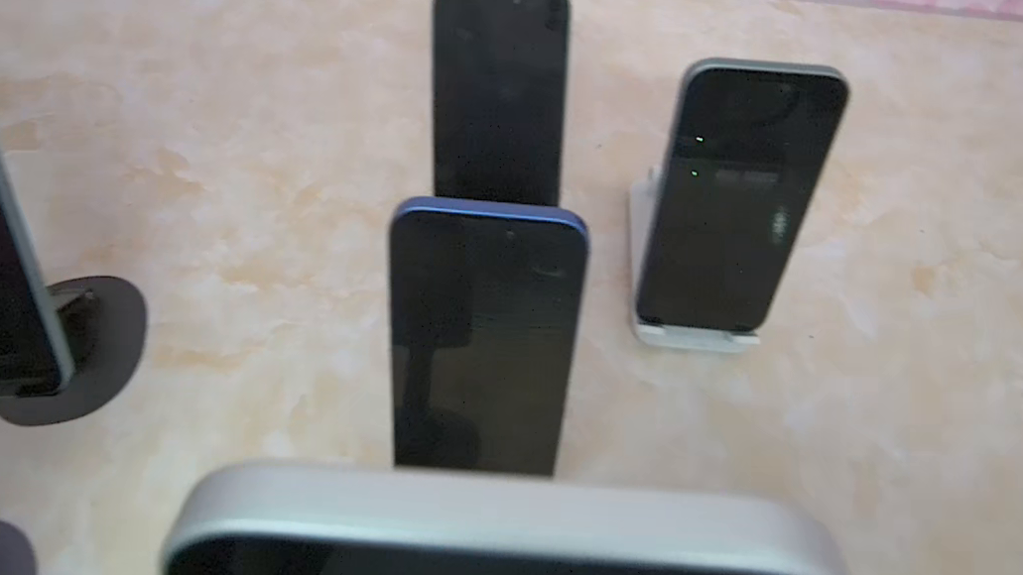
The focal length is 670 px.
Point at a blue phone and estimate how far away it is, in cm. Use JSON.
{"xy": [487, 262], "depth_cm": 23.6}
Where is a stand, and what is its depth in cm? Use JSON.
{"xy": [666, 336], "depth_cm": 37.1}
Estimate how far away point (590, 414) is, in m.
0.36
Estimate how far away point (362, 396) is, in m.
0.36
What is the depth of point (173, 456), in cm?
34.2
